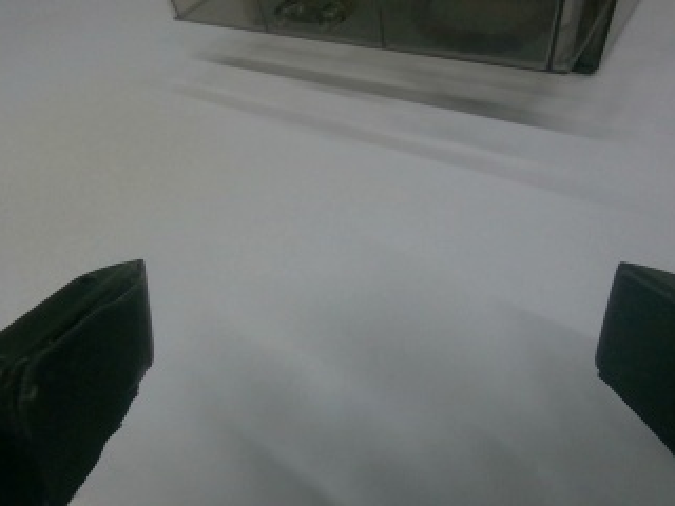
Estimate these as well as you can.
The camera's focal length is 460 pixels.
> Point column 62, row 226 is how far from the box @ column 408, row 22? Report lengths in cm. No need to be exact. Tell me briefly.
18 centimeters
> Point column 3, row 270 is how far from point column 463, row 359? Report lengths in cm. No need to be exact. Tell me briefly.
19 centimeters
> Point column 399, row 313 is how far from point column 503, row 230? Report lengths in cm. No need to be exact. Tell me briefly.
5 centimeters
